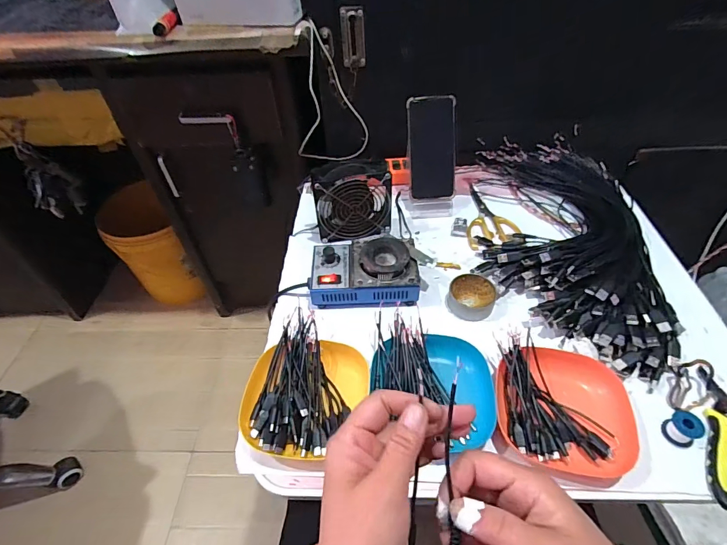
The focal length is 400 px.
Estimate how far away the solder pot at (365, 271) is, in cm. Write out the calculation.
Opposite edges: (308, 281), (420, 276)
Physical span across the view ≈ 16.1 cm
Span in pixels = √((420 − 308)² + (281 − 276)²) = 112 px
Distance from the camera = focal length × physical span ÷ span in pixels = 400 × 16.1 ÷ 112 = 57.5 cm
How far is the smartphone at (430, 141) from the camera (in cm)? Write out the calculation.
Opposite edges: (431, 95), (434, 199)
Physical span across the view ≈ 17.5 cm
Span in pixels = √((434 − 431)² + (199 − 95)²) = 104 px
Distance from the camera = focal length × physical span ÷ span in pixels = 400 × 17.5 ÷ 104 = 67.3 cm
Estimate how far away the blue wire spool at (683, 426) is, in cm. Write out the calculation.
Opposite edges: (674, 410), (701, 438)
Physical span across the view ≈ 4.1 cm
Span in pixels = √((701 − 674)² + (438 − 410)²) = 39 px
Distance from the camera = focal length × physical span ÷ span in pixels = 400 × 4.1 ÷ 39 = 42.1 cm
